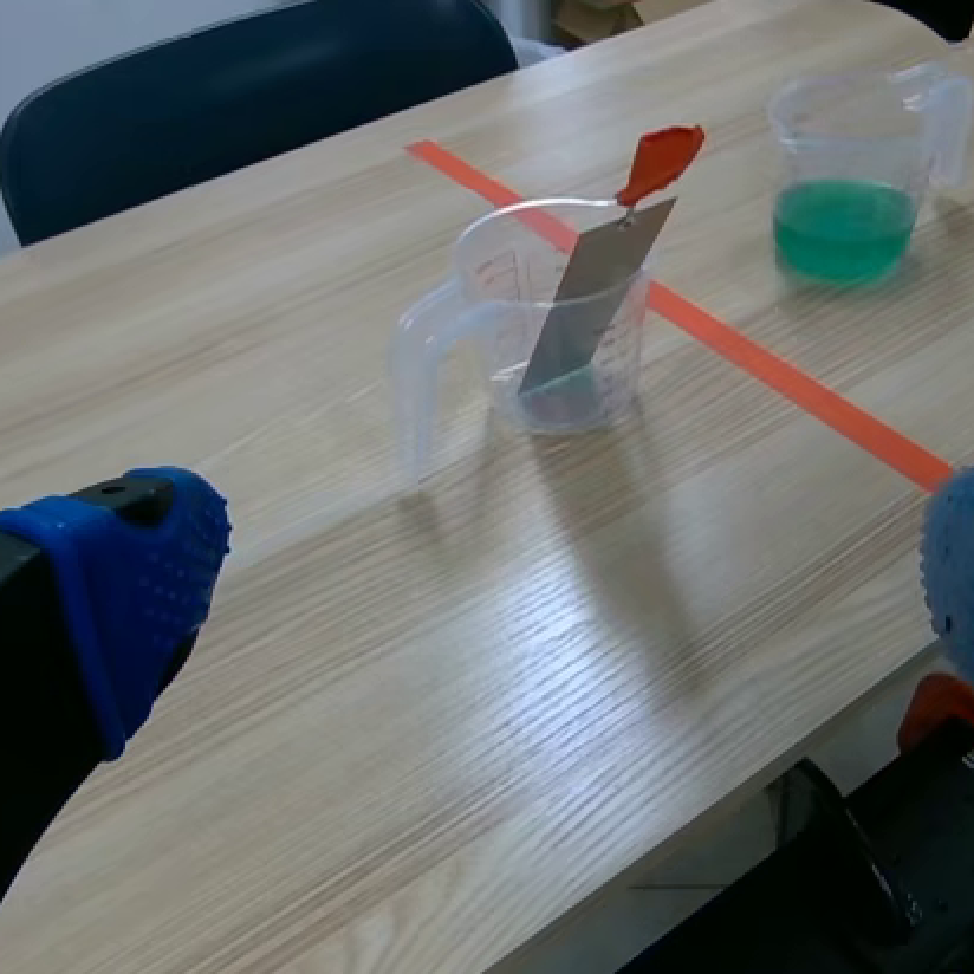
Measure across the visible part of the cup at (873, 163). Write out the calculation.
True span: about 11.2 cm
Edges: (870, 74), (878, 277)
Span in the image = sqrt((878 - 870)^2 + (277 - 74)^2) = 203 px
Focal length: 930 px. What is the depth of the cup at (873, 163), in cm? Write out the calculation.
Depth = focal length * true span / span in the image = 930 * 11.2 / 203 = 51.3 cm
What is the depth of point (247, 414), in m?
0.489
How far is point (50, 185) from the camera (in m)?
0.670
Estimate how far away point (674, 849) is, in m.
0.306
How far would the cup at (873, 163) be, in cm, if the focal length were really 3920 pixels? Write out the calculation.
Depth = focal length * true span / span in the image = 3920 * 11.2 / 203 = 216.3 cm
